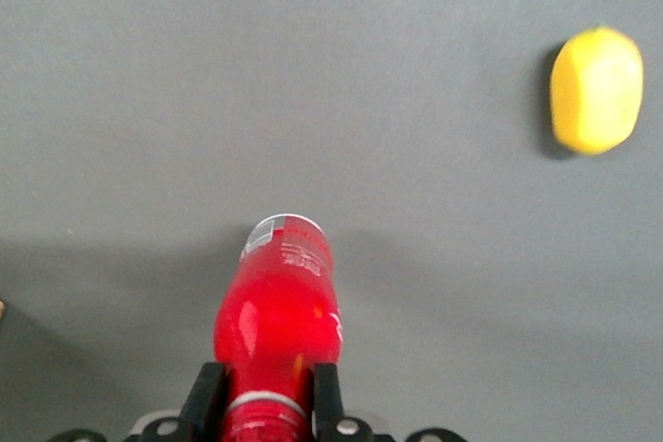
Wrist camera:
Input: If a torch held at the camera lights two identical objects, which ends up lit more weakly, the bottle at pixel (277,324) or the yellow lemon?
Output: the yellow lemon
Input: If someone accidentally deleted half the image and the yellow lemon survived, which half went, right or left?
Output: left
Input: Suppose the bottle at pixel (277,324) leans over sideways onto the yellow lemon. Which side of the bottle at pixel (277,324) should be propped, left or right, camera's view?
Output: right
Input: If the two were slid sideways, each keeping its distance from the camera, until they overlapped in the picture, which of the bottle at pixel (277,324) or the yellow lemon would be on top?
Output: the bottle
Input: Does a band rising from the image's bottom edge touch the yellow lemon before it touches the bottle at pixel (277,324)?
Output: no
